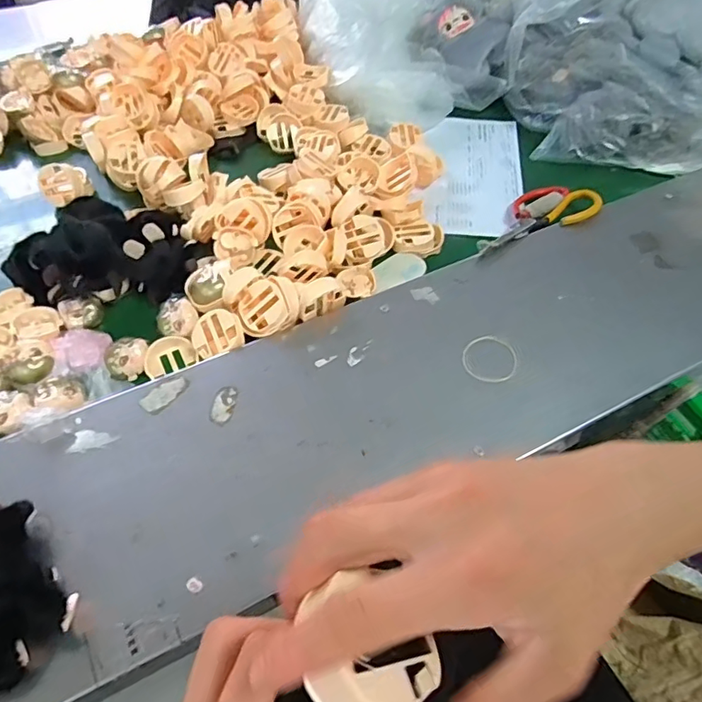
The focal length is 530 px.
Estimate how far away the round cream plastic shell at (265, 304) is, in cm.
58.3
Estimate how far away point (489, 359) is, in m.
0.545
